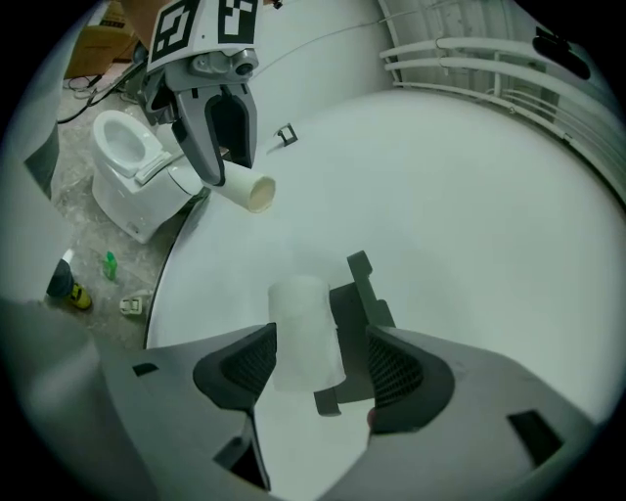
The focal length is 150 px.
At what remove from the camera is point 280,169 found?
0.64 metres

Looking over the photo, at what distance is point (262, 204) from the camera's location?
0.525 ft

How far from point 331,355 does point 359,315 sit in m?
0.10

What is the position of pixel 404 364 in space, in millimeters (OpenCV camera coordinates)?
(46, 59, 58)

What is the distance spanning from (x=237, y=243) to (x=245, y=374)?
1.426ft

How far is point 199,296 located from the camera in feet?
1.26

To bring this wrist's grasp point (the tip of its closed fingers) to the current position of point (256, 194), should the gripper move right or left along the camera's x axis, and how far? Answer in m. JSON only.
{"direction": "left", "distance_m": 0.055}

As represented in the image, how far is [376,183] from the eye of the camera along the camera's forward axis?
339 mm

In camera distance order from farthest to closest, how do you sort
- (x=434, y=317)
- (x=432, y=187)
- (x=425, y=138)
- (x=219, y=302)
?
(x=425, y=138)
(x=219, y=302)
(x=432, y=187)
(x=434, y=317)

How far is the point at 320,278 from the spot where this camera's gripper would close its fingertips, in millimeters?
160

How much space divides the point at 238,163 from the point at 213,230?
51.8 centimetres

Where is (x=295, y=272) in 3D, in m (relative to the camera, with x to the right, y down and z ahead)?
(-0.038, 0.045, 0.294)

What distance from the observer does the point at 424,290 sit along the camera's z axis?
182mm

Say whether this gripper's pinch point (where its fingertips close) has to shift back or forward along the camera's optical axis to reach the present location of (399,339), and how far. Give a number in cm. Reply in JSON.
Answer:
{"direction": "back", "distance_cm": 3.3}

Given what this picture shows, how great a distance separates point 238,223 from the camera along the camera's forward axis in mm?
500

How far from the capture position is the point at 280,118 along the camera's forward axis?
1589 mm

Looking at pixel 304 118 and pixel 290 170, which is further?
pixel 304 118

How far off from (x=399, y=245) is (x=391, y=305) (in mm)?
104

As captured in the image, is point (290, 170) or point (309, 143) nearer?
point (290, 170)

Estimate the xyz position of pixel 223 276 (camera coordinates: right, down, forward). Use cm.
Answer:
(-26.0, 7.5, 38.0)

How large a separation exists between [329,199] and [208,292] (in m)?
0.44

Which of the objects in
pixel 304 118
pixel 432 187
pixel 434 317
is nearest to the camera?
pixel 434 317

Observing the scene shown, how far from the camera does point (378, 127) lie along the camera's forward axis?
0.55 metres

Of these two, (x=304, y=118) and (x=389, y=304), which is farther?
(x=304, y=118)

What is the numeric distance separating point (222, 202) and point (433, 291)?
921 mm

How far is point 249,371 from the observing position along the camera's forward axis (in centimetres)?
7.1

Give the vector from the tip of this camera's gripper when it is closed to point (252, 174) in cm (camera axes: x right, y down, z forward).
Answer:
(-5.5, -13.0, 2.7)
